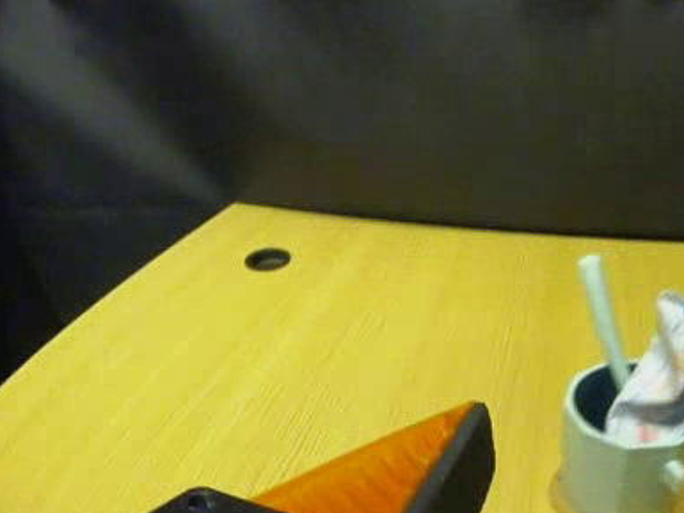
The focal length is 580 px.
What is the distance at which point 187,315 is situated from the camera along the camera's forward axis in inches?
21.69

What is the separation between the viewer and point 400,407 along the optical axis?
0.420 metres

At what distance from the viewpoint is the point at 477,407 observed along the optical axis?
145mm

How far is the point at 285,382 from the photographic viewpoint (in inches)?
18.02

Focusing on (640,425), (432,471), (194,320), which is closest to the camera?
(432,471)

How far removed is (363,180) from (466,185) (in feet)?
0.419

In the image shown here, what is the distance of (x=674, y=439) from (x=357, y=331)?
0.313 m

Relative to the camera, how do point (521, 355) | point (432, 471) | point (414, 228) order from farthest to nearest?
1. point (414, 228)
2. point (521, 355)
3. point (432, 471)

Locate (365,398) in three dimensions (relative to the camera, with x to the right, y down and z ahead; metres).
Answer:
(0.009, 0.122, 0.434)

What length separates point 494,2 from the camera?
1.695 feet

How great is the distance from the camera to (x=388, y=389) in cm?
44.0

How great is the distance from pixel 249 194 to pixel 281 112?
0.464 ft

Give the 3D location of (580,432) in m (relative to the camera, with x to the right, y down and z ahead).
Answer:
(0.106, 0.102, 0.253)

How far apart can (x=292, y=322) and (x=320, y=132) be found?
0.268 m

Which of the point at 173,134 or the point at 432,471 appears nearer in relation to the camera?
the point at 432,471

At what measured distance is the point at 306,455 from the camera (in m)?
0.386

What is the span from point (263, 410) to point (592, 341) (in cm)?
28.4

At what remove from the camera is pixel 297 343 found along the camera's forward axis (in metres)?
0.503

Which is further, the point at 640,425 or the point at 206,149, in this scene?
the point at 206,149

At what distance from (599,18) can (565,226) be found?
0.923 ft

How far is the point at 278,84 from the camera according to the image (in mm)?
651

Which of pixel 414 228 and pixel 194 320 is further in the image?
pixel 414 228

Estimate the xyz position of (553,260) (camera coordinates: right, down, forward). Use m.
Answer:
(0.227, 0.006, 0.585)
